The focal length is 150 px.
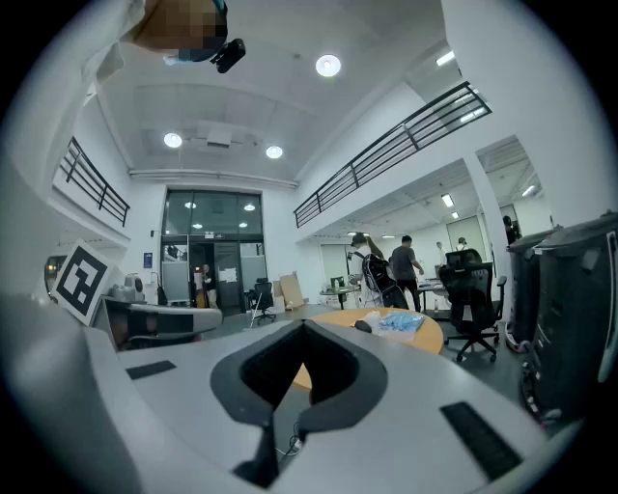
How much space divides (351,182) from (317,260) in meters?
3.281

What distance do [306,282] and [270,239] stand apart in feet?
6.639

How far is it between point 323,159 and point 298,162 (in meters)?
1.022

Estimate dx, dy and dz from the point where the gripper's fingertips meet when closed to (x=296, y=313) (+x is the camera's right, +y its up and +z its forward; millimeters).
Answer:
(-301, -1807, 3888)

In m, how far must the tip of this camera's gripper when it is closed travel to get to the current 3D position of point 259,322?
3.765

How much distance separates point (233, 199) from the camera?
481.3 centimetres

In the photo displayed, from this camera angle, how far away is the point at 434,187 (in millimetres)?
2561

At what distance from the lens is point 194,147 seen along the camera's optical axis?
10.133ft

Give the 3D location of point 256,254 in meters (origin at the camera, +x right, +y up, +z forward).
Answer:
(-1.780, -0.193, 4.903)

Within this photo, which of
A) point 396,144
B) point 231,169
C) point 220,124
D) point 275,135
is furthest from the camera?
point 231,169

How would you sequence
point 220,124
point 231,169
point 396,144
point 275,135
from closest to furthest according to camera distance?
point 396,144 < point 220,124 < point 275,135 < point 231,169

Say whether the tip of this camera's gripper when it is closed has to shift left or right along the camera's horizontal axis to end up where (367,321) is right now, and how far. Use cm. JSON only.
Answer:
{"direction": "right", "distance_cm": 37.3}

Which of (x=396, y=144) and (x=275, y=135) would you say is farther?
(x=275, y=135)

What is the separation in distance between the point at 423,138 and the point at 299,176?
4.186 metres

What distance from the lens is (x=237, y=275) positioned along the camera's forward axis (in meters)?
4.447

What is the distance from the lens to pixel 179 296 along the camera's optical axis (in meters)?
3.381

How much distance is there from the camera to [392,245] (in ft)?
20.547

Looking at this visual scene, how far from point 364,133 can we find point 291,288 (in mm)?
4932

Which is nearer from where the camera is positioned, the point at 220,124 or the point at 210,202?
the point at 220,124

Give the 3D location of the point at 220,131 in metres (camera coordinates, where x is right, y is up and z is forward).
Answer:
(-2.332, 3.147, 2.938)

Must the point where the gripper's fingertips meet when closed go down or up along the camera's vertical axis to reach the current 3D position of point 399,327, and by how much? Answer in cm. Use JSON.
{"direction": "down", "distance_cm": 36.7}

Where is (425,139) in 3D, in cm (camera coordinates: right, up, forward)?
(207.5, 193.0, 178.4)

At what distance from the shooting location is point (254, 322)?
324.7 cm

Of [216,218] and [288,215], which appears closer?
[216,218]

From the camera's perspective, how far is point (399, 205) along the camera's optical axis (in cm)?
334.0

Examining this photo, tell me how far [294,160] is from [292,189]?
4.207 feet

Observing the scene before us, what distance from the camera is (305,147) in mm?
4151
